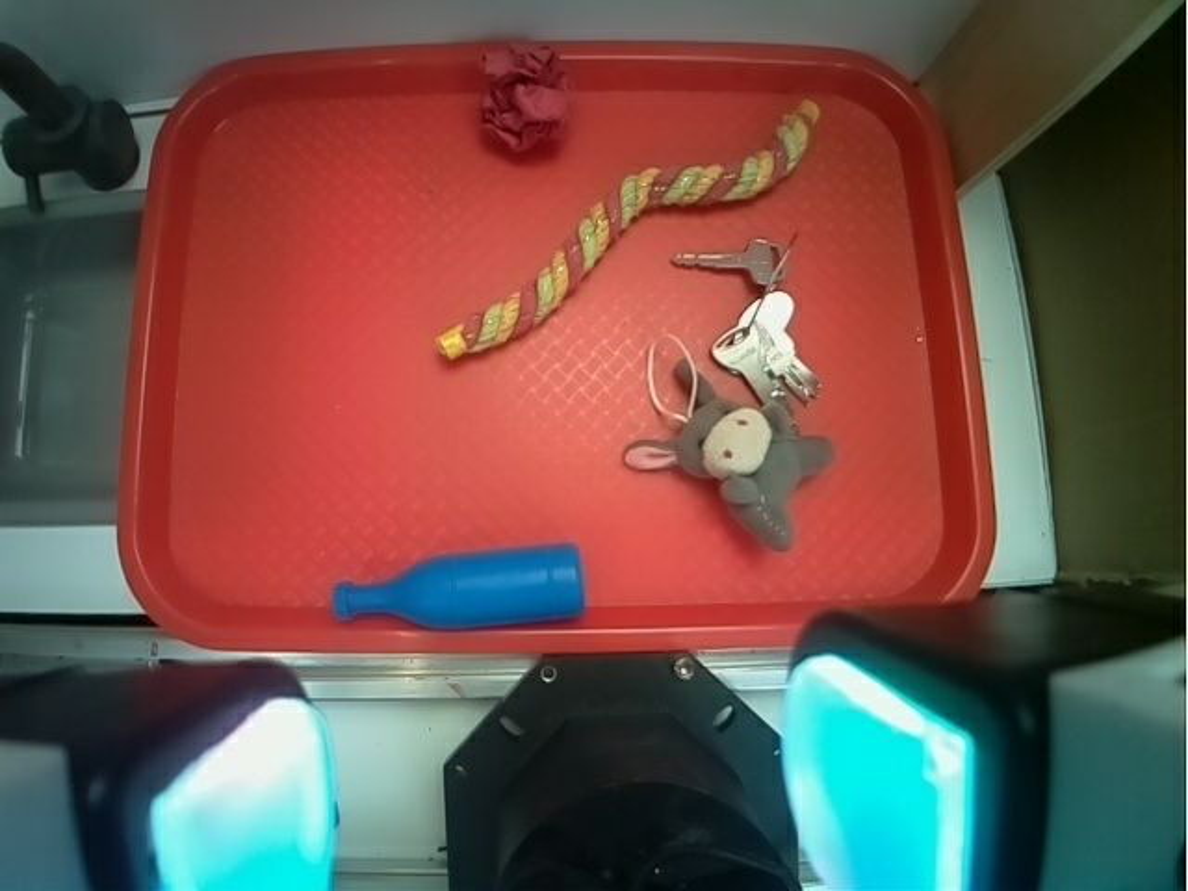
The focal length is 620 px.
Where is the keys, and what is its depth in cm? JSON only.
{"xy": [761, 335], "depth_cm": 29.4}
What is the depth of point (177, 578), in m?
0.280
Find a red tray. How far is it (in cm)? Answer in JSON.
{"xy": [502, 464], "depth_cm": 29.1}
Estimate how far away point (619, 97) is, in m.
0.315
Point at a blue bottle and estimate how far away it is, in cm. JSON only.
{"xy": [464, 591], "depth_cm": 25.8}
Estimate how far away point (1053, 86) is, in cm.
23.1
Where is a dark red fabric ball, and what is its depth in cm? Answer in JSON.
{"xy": [524, 97], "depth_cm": 28.5}
